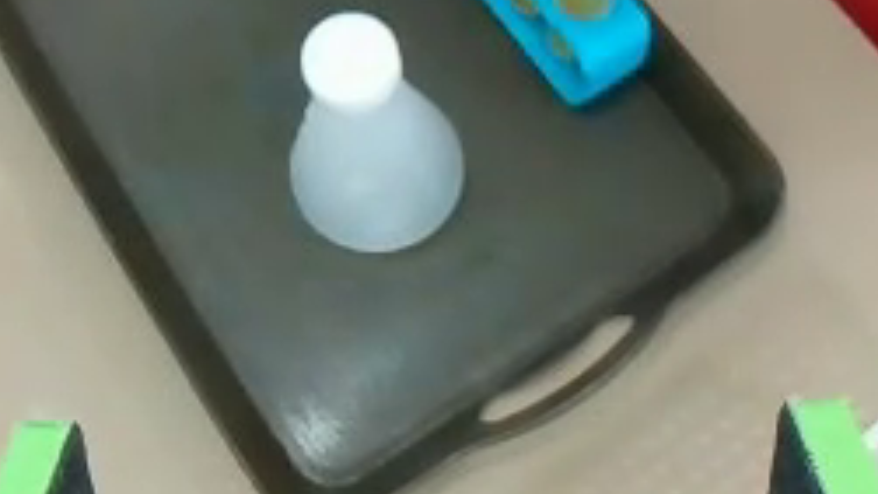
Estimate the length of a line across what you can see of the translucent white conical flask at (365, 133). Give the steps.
Physical size ≈ 7.1 cm
Opposite edges: (299, 133), (456, 133)
Apparent size = 456 − 299 = 157 px
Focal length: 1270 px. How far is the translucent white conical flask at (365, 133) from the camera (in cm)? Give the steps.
Depth = focal length × physical size ÷ apparent size = 1270 × 7.1 ÷ 157 = 57.4 cm
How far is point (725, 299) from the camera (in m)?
0.59
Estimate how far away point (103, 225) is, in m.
0.59
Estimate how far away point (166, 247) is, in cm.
61.7
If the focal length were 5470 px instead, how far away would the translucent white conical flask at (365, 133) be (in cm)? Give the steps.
Depth = focal length × physical size ÷ apparent size = 5470 × 7.1 ÷ 157 = 247.4 cm
